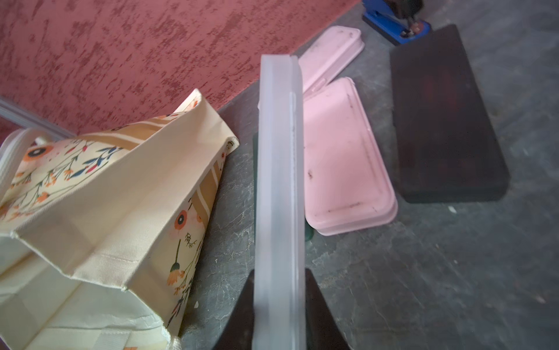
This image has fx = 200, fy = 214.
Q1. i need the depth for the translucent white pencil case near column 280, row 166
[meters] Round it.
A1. 0.08

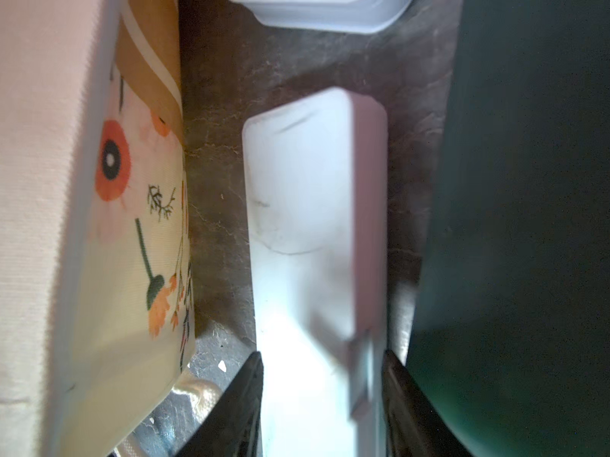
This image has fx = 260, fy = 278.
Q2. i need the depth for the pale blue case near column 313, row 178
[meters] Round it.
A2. 0.10

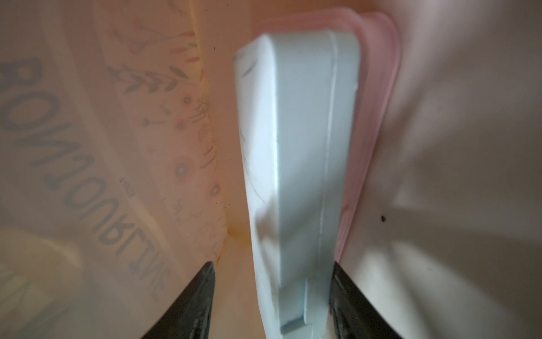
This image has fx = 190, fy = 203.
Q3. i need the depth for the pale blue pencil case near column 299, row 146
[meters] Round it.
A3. 0.06

